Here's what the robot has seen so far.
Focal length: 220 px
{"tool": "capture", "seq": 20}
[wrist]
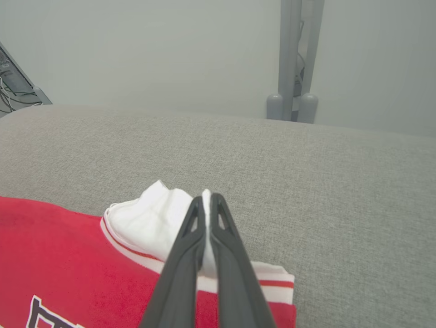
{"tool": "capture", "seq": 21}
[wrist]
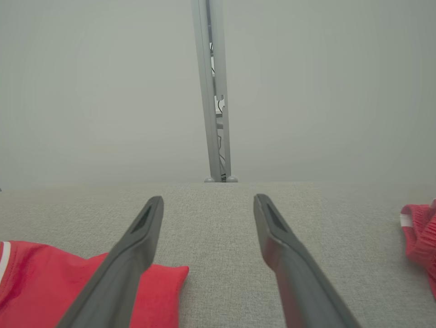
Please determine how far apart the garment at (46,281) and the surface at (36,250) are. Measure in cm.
Around 5.8 cm
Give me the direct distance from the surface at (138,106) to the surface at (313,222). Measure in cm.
Around 58.3 cm
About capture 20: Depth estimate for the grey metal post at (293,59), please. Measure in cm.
Around 47.2 cm
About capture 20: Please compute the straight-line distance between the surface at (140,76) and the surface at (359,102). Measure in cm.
Around 56.0 cm
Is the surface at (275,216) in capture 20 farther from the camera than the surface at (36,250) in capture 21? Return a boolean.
False
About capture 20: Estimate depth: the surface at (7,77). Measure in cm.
Around 109.9 cm
